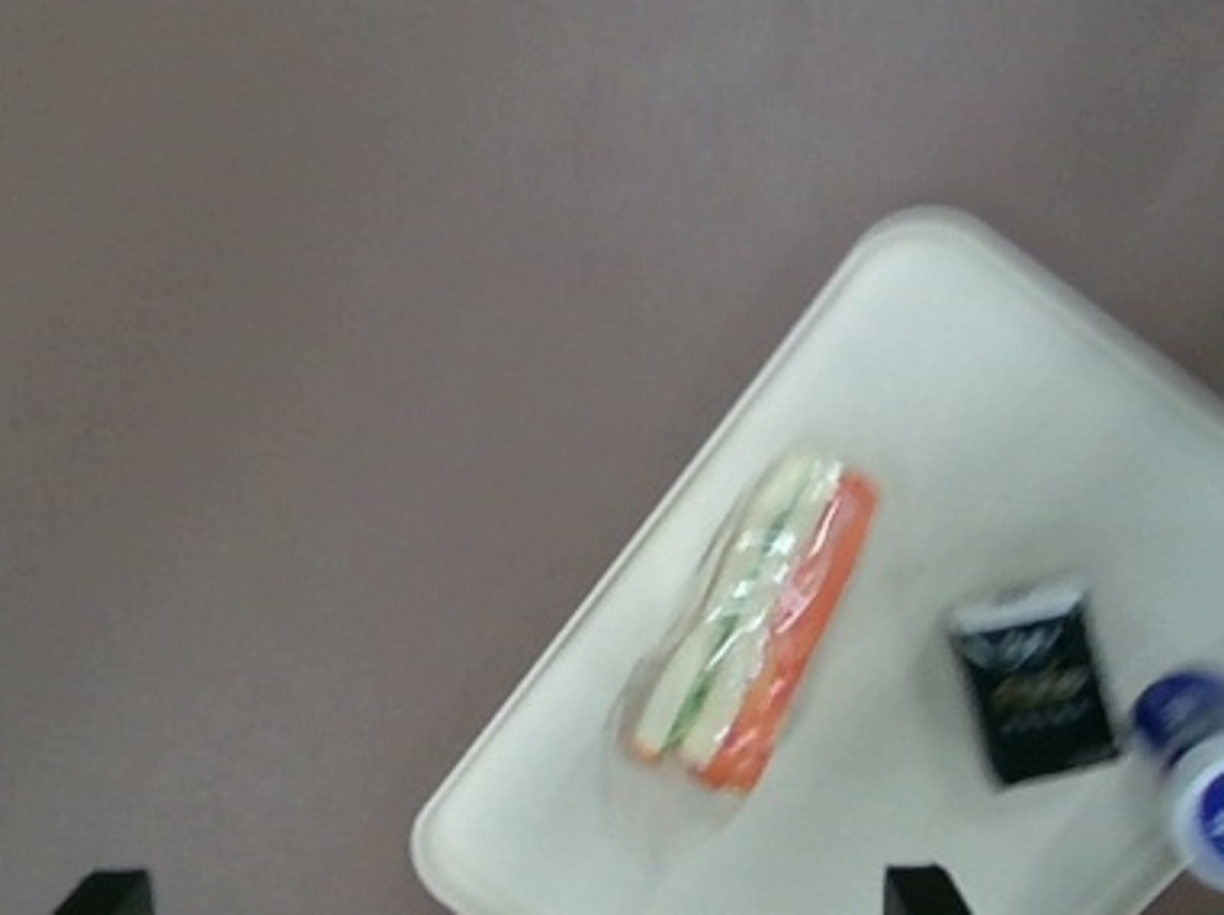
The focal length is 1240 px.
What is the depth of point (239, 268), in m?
0.537
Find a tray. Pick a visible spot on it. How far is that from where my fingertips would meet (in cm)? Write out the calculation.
Where the fingertips would meet: pixel (530, 879), depth ≈ 15.5 cm
Tray: pixel (1026, 438), depth ≈ 49.4 cm
Forward = object depth - fingertip depth = 49.4 - 15.5 = 33.9 cm
Right of the fingertips ≈ 17.7 cm
Down from the fingertips ≈ -6.0 cm
Distance = √(forward² + right² + down²) = √(33.9² + 17.7² + (-6.0)²) = 38.7 cm
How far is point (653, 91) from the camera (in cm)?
49.2
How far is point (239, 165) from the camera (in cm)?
52.7
